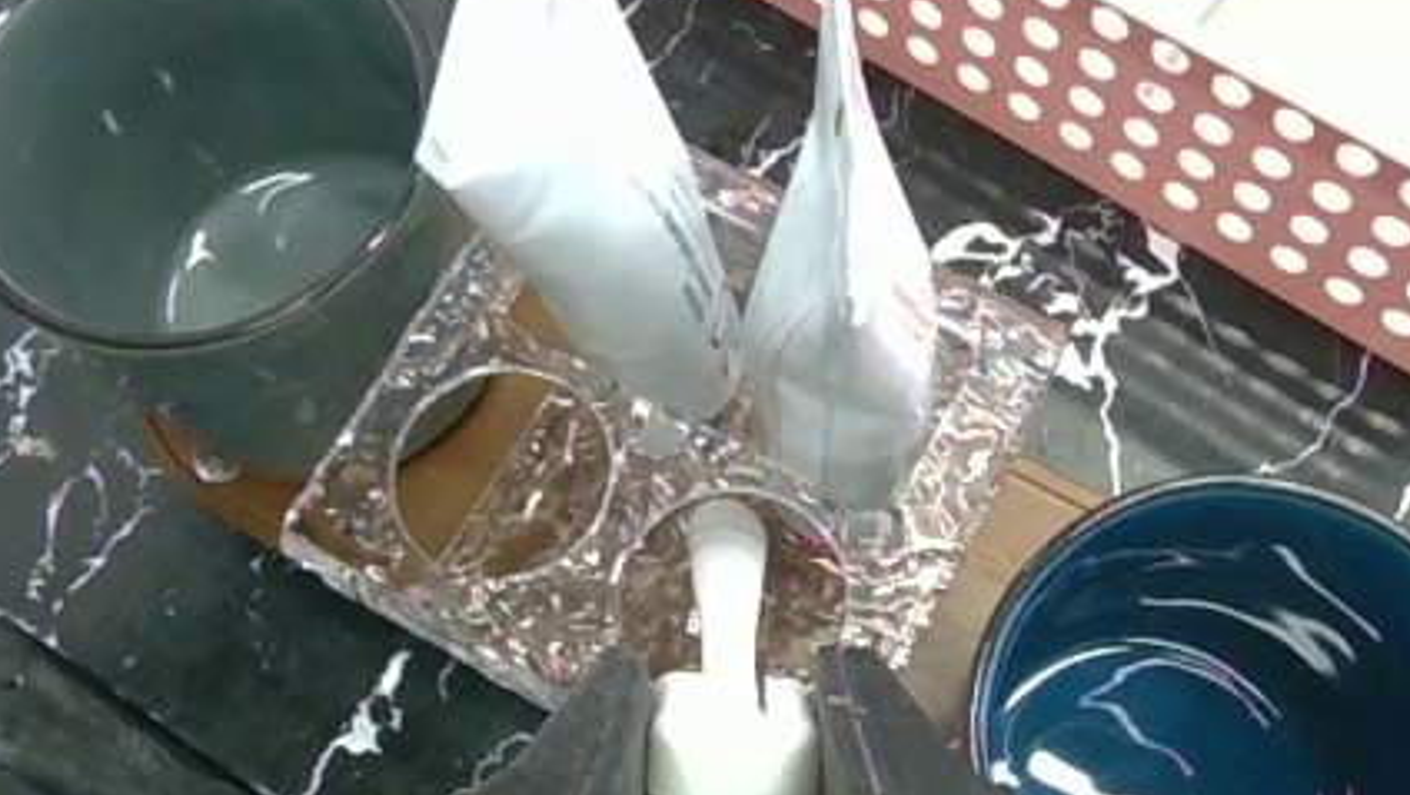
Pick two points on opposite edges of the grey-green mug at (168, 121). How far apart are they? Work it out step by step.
Real size ≈ 9.6 cm
Endpoints: (7, 6), (422, 302)
Size in the image = √((422 − 7)² + (302 − 6)²) = 510 px
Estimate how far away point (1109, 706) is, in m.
0.304
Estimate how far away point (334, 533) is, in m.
0.240
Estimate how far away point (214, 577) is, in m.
0.348
